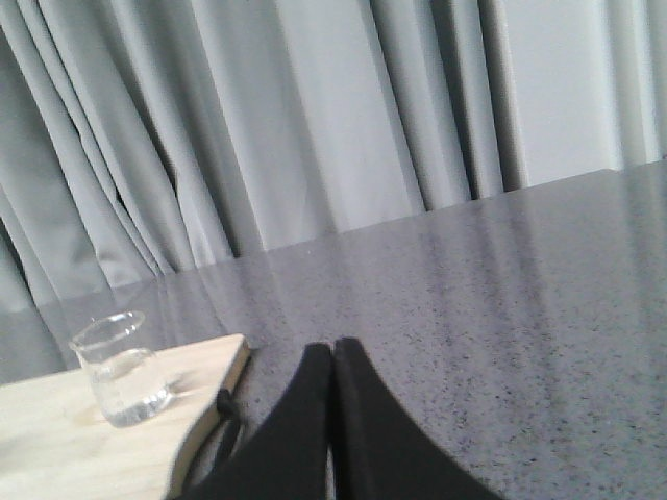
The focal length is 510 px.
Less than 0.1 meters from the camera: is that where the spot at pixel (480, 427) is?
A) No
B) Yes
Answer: A
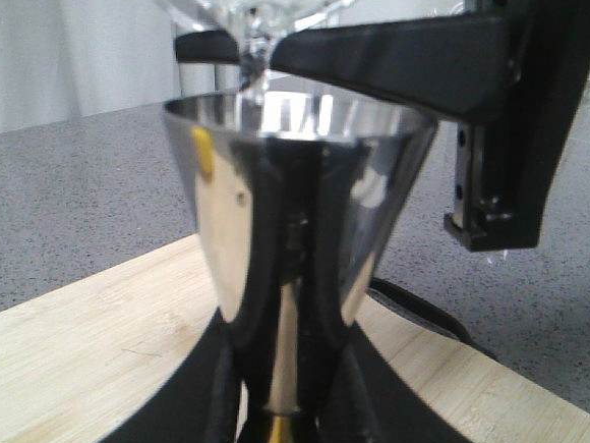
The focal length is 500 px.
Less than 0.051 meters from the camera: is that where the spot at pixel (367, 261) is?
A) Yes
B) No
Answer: B
